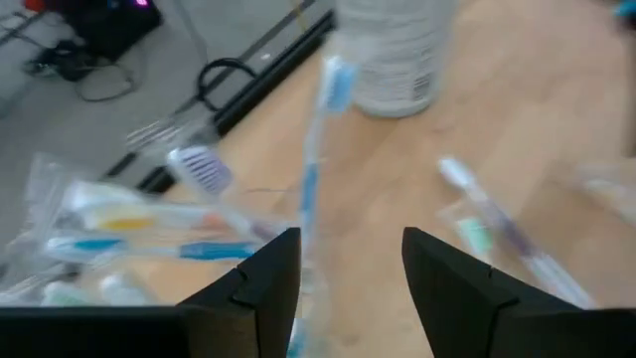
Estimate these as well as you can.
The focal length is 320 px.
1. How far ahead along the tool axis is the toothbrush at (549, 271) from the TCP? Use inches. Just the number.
4.2
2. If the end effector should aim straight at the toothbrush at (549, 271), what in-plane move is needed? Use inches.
right by 6.4 and down by 3.6
